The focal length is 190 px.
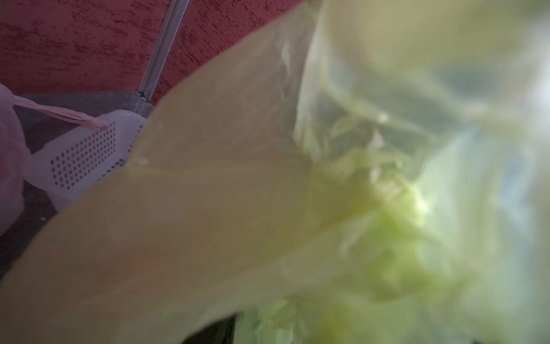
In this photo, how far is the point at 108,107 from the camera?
573 mm

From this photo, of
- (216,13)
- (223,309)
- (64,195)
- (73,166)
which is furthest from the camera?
(216,13)

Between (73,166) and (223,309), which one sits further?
(73,166)

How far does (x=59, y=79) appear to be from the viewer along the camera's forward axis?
19.52 inches

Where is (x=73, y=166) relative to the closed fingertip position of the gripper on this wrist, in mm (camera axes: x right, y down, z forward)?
(-364, -58, 257)

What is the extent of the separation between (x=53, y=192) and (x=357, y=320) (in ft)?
1.271

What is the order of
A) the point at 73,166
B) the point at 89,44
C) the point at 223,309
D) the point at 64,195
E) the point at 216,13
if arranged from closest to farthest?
the point at 223,309 < the point at 64,195 < the point at 73,166 < the point at 89,44 < the point at 216,13

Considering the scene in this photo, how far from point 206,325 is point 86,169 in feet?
1.589

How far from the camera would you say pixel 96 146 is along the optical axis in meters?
0.399

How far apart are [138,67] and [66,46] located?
229mm

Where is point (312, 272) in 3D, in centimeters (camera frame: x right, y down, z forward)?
(1.6, 3.8, 7.7)

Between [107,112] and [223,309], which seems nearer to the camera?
[223,309]

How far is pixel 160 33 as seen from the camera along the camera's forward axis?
665 mm

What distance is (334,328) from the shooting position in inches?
2.44

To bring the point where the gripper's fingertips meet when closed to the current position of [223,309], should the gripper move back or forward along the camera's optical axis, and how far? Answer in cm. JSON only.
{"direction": "back", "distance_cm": 2.2}

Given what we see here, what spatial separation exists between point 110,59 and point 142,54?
0.112m

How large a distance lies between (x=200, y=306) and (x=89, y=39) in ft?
2.359

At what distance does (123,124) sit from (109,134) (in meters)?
0.039

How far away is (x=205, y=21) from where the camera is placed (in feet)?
2.138

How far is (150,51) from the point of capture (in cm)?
68.4

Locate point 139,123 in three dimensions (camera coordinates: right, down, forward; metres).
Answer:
(-0.327, -0.110, 0.474)

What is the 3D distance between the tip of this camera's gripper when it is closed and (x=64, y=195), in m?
0.344

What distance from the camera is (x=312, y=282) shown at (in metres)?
0.075

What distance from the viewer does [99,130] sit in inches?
14.90

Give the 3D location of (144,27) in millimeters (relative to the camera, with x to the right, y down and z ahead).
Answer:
(-401, -419, 603)

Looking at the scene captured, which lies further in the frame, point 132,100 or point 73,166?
point 132,100
